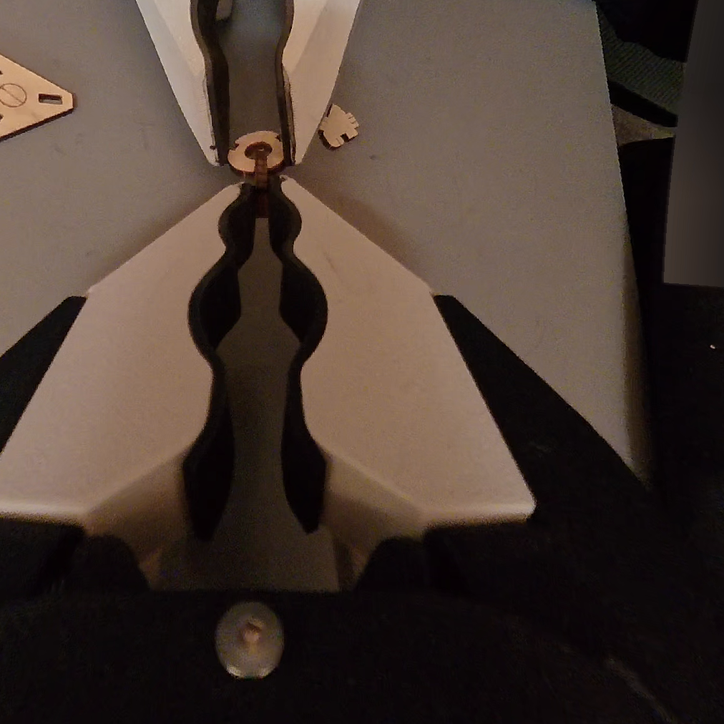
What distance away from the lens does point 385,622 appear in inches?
2.30

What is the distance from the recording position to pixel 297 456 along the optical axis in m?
0.080

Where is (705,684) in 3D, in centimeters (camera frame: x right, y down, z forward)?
(2.9, 2.7, 6.4)

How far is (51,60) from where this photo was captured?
0.143 meters

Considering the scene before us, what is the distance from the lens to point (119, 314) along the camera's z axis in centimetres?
8.7

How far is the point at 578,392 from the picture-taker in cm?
22.7

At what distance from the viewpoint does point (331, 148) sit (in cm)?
19.0

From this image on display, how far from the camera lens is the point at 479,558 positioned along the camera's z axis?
0.225 feet

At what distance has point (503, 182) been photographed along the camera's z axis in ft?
0.764

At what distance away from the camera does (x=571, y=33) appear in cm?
28.3

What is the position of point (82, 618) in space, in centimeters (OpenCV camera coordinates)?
(-2.5, 2.2, 5.3)

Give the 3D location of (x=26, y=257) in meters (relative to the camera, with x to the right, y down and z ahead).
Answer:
(-0.086, -0.027, 0.133)
